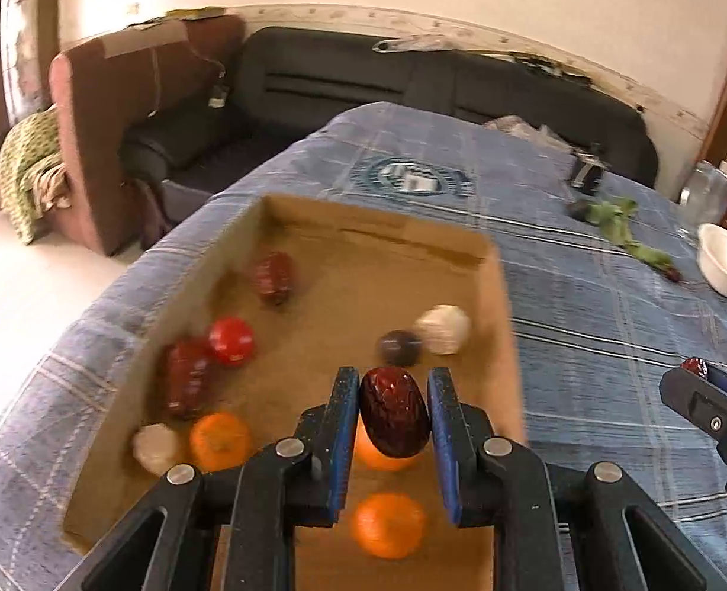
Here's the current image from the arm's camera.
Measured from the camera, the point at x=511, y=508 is 2.3 inches away.
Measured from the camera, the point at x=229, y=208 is 13.2 inches away.
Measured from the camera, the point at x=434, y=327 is 9.0 inches away.
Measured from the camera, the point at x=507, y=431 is 7.0 inches away.
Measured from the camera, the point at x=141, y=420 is 6.6 inches away.
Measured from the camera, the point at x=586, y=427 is 8.2 inches away.
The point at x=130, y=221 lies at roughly 52.8 inches from the camera.
